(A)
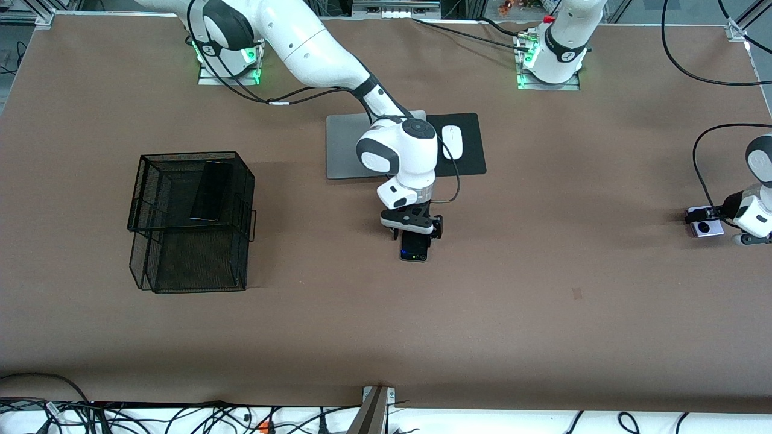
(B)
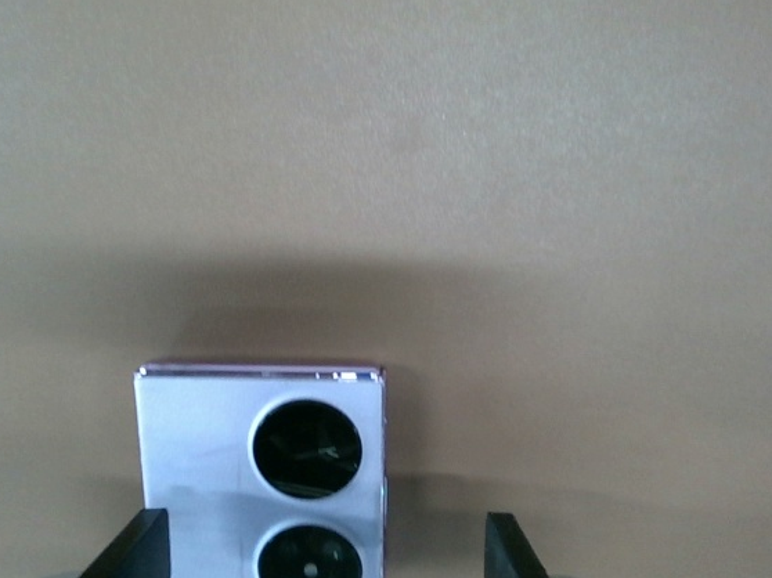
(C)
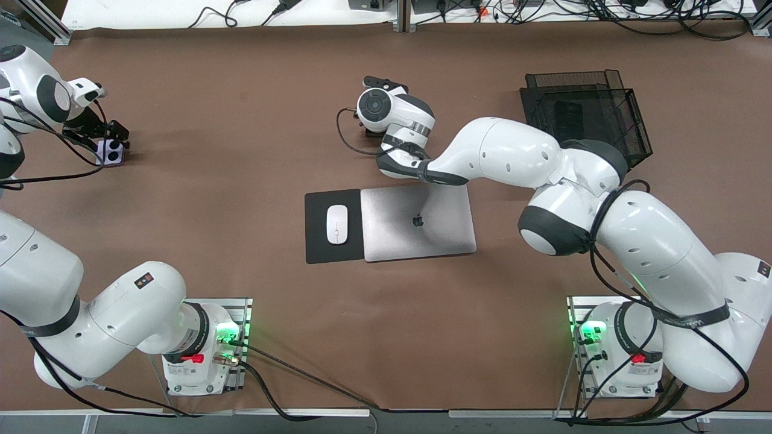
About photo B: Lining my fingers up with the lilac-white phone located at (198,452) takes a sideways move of 38 millimeters left.
